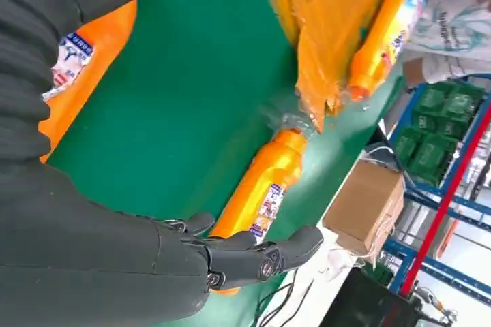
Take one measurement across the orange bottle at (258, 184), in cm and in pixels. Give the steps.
True span ≈ 6.8 cm
Endpoints: (243, 176), (282, 199)
Apparent span = sqrt((282 - 243)^2 + (199 - 176)^2) = 45 px
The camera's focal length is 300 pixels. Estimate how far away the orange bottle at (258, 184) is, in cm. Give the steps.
Depth = focal length * true span / apparent span = 300 * 6.8 / 45 = 45.3 cm
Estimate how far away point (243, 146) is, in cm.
45.1
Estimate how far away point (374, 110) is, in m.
0.750
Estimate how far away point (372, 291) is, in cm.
178.6
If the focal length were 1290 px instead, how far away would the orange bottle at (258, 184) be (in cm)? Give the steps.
Depth = focal length * true span / apparent span = 1290 * 6.8 / 45 = 194.9 cm
